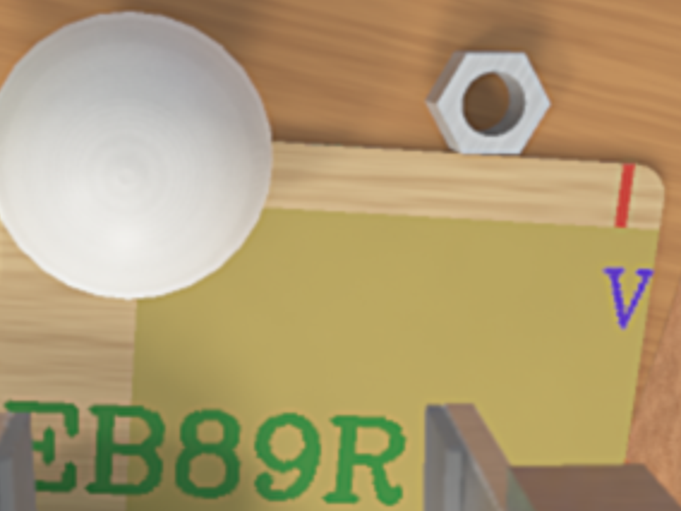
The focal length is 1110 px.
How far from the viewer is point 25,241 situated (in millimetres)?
240

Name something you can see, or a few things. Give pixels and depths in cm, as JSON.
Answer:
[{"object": "ball", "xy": [128, 154], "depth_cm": 22.4}, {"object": "nut", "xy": [514, 118], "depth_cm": 29.9}]

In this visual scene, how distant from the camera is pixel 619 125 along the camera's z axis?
31.2 cm

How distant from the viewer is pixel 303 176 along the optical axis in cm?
29.8

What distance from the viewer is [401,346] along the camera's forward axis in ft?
1.027

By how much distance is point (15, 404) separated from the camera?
29.9 centimetres
